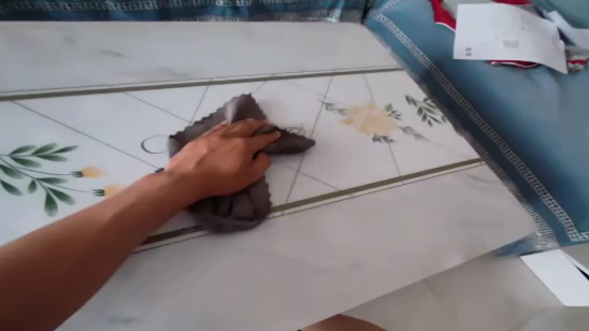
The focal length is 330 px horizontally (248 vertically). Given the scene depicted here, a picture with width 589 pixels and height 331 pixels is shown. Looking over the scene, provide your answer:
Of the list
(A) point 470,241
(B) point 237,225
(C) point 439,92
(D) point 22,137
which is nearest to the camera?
(B) point 237,225

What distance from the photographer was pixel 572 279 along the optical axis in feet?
3.676

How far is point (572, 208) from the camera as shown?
2.352ft

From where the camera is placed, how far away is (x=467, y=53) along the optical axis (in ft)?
2.871

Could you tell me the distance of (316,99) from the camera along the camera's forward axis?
0.545 meters

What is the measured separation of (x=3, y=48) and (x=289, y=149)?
38.8 centimetres

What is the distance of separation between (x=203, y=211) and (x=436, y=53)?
0.835 m

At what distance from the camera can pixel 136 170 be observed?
38.6cm

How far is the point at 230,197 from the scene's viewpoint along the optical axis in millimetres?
376

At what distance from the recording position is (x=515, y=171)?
77.8cm

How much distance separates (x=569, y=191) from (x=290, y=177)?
677mm

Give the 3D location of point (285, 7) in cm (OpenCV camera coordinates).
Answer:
(-2.2, -50.6, 94.2)

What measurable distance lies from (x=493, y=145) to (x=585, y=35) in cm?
47.6

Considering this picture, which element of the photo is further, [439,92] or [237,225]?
[439,92]

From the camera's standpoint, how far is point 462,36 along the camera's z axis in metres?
0.897

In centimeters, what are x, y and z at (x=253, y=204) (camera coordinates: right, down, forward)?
(-4.7, 6.0, 37.9)

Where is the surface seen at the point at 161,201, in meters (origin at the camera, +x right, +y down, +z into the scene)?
(-0.123, 0.045, 0.308)

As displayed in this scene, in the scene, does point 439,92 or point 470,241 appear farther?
point 439,92

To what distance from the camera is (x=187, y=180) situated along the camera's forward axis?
334 mm

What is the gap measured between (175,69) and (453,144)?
0.452 metres

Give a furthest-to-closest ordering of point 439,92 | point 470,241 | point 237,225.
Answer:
point 439,92 → point 470,241 → point 237,225

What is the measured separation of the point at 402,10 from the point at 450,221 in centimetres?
84.6

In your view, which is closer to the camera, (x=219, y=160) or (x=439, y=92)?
(x=219, y=160)
